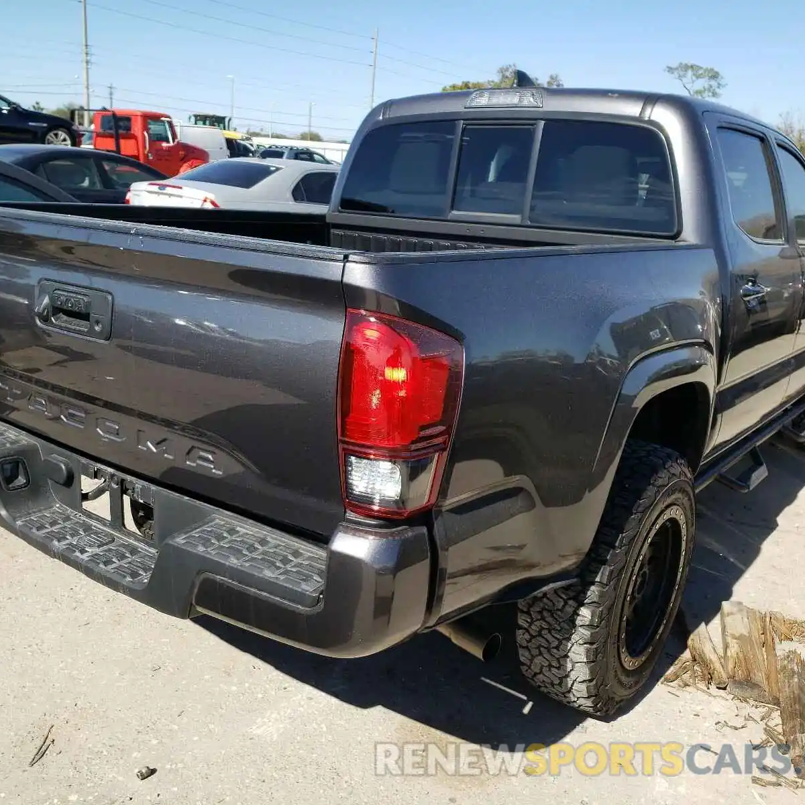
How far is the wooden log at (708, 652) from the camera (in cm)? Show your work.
Edges: (693, 630), (721, 688)
Physical size: about 24.3 cm
Apparent size = sqrt((721 - 693)^2 + (688 - 630)^2) = 64 px
Focal length: about 830 px
Depth = focal length * physical size / apparent size = 830 * 24.3 / 64 = 315.1 cm
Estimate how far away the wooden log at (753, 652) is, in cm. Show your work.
Edges: (747, 606), (752, 699)
Physical size: about 34.7 cm
Apparent size = sqrt((752 - 747)^2 + (699 - 606)^2) = 93 px
Depth = focal length * physical size / apparent size = 830 * 34.7 / 93 = 309.7 cm
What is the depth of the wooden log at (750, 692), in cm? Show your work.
Edges: (727, 686), (779, 696)
Physical size: about 18.6 cm
Apparent size = sqrt((779 - 727)^2 + (696 - 686)^2) = 53 px
Depth = focal length * physical size / apparent size = 830 * 18.6 / 53 = 291.3 cm
